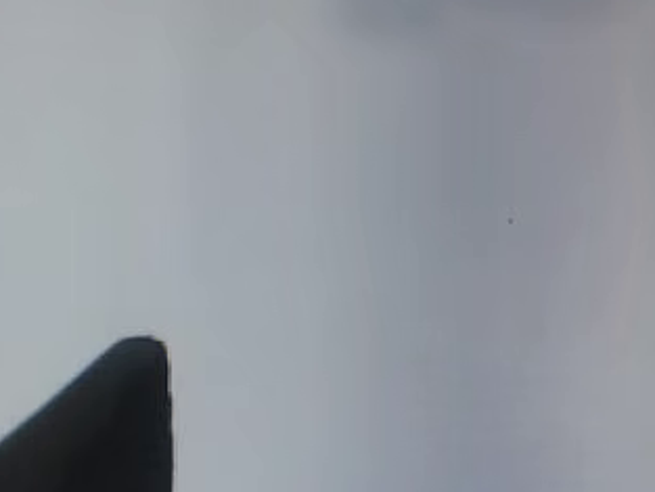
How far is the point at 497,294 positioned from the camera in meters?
0.286

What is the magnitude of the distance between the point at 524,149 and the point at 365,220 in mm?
48

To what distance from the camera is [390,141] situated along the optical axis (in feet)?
0.894

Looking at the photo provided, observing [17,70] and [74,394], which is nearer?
[74,394]

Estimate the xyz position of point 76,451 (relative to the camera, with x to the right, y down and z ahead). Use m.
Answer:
(-0.022, 0.018, 0.095)

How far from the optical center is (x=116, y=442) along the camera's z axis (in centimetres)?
10.3

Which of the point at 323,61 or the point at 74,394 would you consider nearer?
the point at 74,394

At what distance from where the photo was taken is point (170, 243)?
26.8cm

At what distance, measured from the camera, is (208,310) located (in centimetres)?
27.3

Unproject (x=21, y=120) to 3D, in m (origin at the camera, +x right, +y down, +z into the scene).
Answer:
(-0.074, -0.031, 0.256)

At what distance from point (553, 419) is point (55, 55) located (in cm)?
16.7

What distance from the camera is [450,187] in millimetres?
278

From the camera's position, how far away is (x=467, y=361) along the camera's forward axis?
0.944 ft

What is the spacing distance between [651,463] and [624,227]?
2.79 inches

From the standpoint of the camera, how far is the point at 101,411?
10.2cm

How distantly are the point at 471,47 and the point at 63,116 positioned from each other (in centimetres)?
10.6

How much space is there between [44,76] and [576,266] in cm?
15.1

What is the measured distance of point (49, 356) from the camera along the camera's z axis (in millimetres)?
268

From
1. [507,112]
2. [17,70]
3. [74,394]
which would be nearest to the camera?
[74,394]

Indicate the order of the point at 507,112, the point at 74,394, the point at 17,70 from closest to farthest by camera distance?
1. the point at 74,394
2. the point at 17,70
3. the point at 507,112

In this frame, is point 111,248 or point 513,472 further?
point 513,472

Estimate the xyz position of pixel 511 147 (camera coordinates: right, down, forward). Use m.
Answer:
(0.050, -0.027, 0.279)

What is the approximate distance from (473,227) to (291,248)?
5.0cm
